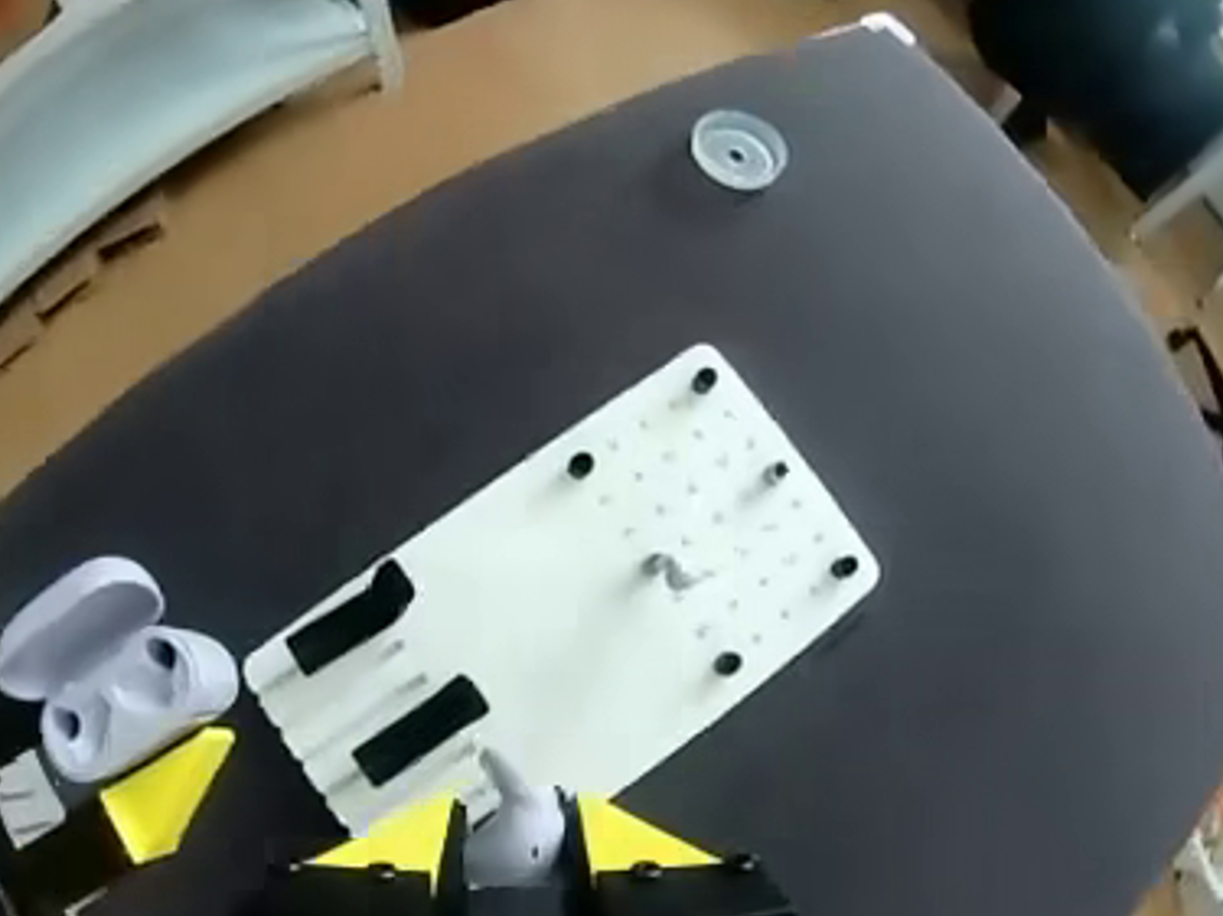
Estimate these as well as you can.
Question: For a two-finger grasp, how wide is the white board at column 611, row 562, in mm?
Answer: Looks like 157 millimetres.

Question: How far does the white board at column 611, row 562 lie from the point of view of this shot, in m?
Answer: Roughly 0.332 metres from the viewpoint.

